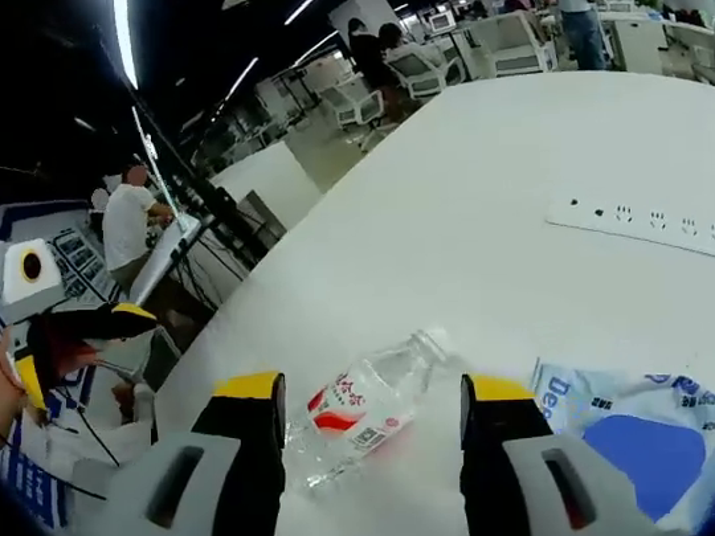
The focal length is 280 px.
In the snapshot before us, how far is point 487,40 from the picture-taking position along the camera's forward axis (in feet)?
5.072

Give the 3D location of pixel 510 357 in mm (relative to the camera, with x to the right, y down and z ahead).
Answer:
(115, 70, 182)

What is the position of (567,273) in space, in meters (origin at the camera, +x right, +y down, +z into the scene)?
(0.181, 0.008, 0.193)

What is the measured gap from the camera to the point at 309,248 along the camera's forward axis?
18.38 inches

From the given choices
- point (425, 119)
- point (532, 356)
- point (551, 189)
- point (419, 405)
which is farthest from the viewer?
point (425, 119)

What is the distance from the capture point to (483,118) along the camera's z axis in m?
0.467

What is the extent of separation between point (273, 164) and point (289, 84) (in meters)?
3.884

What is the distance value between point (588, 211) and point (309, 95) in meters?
5.599

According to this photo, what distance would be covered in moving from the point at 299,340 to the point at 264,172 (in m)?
1.714

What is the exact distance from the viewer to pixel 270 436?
0.068m

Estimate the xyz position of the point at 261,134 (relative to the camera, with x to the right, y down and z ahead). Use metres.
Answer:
(-1.852, -2.509, 4.668)

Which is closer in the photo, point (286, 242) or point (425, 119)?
point (286, 242)

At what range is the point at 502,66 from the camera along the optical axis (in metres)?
1.582

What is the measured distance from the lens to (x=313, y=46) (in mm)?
4085

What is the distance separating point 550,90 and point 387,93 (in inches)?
107.91

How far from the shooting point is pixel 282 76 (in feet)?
13.976

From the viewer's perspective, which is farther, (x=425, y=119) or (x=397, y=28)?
(x=397, y=28)

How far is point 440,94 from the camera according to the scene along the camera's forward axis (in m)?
0.728

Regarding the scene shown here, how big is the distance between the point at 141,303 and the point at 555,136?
0.727 meters

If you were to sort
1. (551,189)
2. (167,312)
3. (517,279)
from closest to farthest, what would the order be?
(517,279)
(551,189)
(167,312)

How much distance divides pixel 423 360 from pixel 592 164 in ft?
1.042

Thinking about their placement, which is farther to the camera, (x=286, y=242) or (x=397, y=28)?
(x=397, y=28)

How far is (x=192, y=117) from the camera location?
13.017 ft
